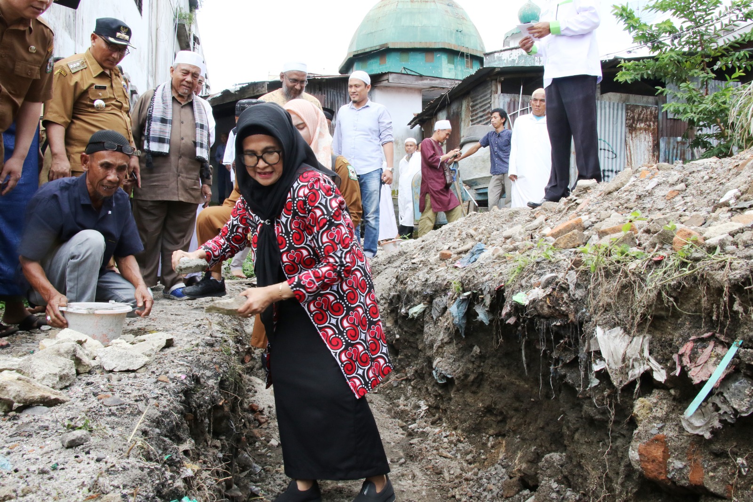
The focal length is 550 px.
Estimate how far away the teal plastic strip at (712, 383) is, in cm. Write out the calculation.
Endpoints: (741, 339), (686, 418)
Actual span: about 34.1 cm
Span in the image = sqrt((741 - 686)^2 + (418 - 339)^2) = 96 px
Depth = focal length * actual span / span in the image = 550 * 34.1 / 96 = 195.4 cm
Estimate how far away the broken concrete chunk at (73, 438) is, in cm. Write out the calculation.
Endpoints: (61, 442), (90, 433)
Actual span: about 10.1 cm
Span in the image = sqrt((90 - 61)^2 + (442 - 433)^2) = 30 px
Depth = focal length * actual span / span in the image = 550 * 10.1 / 30 = 185.2 cm
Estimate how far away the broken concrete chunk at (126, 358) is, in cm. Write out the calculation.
Endpoints: (96, 354), (147, 362)
Actual span: about 24.4 cm
Span in the image = sqrt((147 - 96)^2 + (362 - 354)^2) = 52 px
Depth = focal length * actual span / span in the image = 550 * 24.4 / 52 = 258.1 cm
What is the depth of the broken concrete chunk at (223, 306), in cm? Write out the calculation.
Endpoints: (205, 309), (246, 300)
Actual span: about 17.3 cm
Span in the image = sqrt((246 - 205)^2 + (309 - 300)^2) = 42 px
Depth = focal length * actual span / span in the image = 550 * 17.3 / 42 = 226.5 cm
